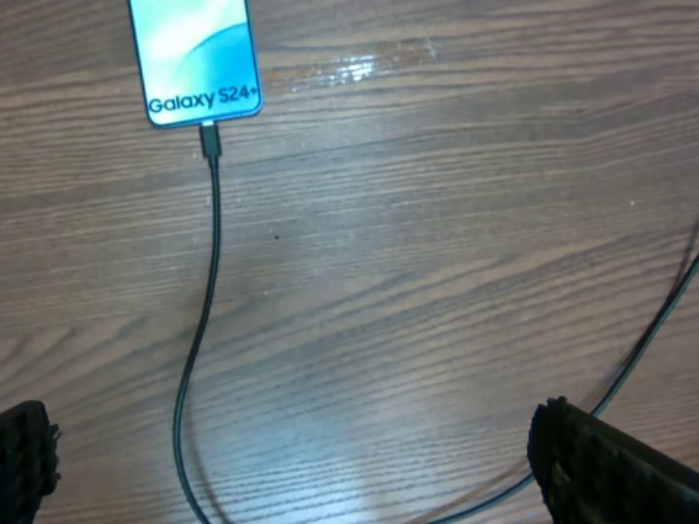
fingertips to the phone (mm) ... 275
